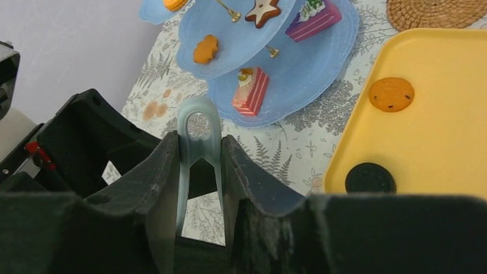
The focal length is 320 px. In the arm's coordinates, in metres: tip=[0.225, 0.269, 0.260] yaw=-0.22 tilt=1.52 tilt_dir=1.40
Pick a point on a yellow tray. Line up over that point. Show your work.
Yellow tray: at (440, 143)
Spot straight below the gripper: (201, 141)
Offset right in the picture: about 0.075 m
Offset up in the picture: about 0.071 m
Picture right, in the arm's axes = (cos(yaw), sin(yaw)) = (cos(-0.22), sin(-0.22)) = (0.976, -0.218)
Picture up, in the arm's axes = (-sin(yaw), cos(yaw)) = (0.218, 0.976)
Move = offset right * picture right + offset up * picture up = 0.075 * (0.976, -0.218) + 0.071 * (0.218, 0.976) = (0.089, 0.053) m
New position = tip + move = (0.225, 0.269) + (0.089, 0.053) = (0.314, 0.322) m
Distance to move = sqrt(0.089^2 + 0.053^2) = 0.104 m
Already lined up (within 0.02 m)? 0.104 >= 0.02, so no
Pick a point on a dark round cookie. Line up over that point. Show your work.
Dark round cookie: at (368, 179)
Spot straight below the gripper: (201, 141)
Offset right in the picture: about 0.007 m
Offset up in the picture: about 0.050 m, ignoring height (the point only appears below the landing spot because of the viewpoint)
Picture right, in the arm's axes = (cos(yaw), sin(yaw)) = (cos(-0.22), sin(-0.22)) = (0.976, -0.218)
Picture up, in the arm's axes = (-sin(yaw), cos(yaw)) = (0.218, 0.976)
Move = offset right * picture right + offset up * picture up = 0.007 * (0.976, -0.218) + 0.050 * (0.218, 0.976) = (0.018, 0.047) m
New position = tip + move = (0.225, 0.269) + (0.018, 0.047) = (0.243, 0.316) m
Distance to move = sqrt(0.018^2 + 0.047^2) = 0.050 m
Already lined up (within 0.02 m)? 0.050 >= 0.02, so no
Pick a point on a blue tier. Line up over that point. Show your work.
Blue tier: at (244, 39)
Spot straight below the gripper: (201, 141)
Offset right in the picture: about -0.061 m, ignoring height (the point only appears right of the landing spot because of the viewpoint)
Offset up in the picture: about 0.227 m
Picture right, in the arm's axes = (cos(yaw), sin(yaw)) = (cos(-0.22), sin(-0.22)) = (0.976, -0.218)
Picture up, in the arm's axes = (-sin(yaw), cos(yaw)) = (0.218, 0.976)
Move = offset right * picture right + offset up * picture up = -0.061 * (0.976, -0.218) + 0.227 * (0.218, 0.976) = (-0.010, 0.235) m
New position = tip + move = (0.225, 0.269) + (-0.010, 0.235) = (0.215, 0.504) m
Distance to move = sqrt((-0.010)^2 + 0.235^2) = 0.235 m
Already lined up (within 0.02 m)? 0.235 >= 0.02, so no
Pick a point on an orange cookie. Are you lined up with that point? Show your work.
Orange cookie: at (392, 91)
Spot straight below the gripper: (201, 141)
Offset right in the picture: about 0.056 m
Offset up in the picture: about 0.138 m
Picture right, in the arm's axes = (cos(yaw), sin(yaw)) = (cos(-0.22), sin(-0.22)) = (0.976, -0.218)
Picture up, in the arm's axes = (-sin(yaw), cos(yaw)) = (0.218, 0.976)
Move = offset right * picture right + offset up * picture up = 0.056 * (0.976, -0.218) + 0.138 * (0.218, 0.976) = (0.085, 0.122) m
New position = tip + move = (0.225, 0.269) + (0.085, 0.122) = (0.310, 0.391) m
Distance to move = sqrt(0.085^2 + 0.122^2) = 0.149 m
Lined up (within 0.02 m)? 0.149 >= 0.02, so no
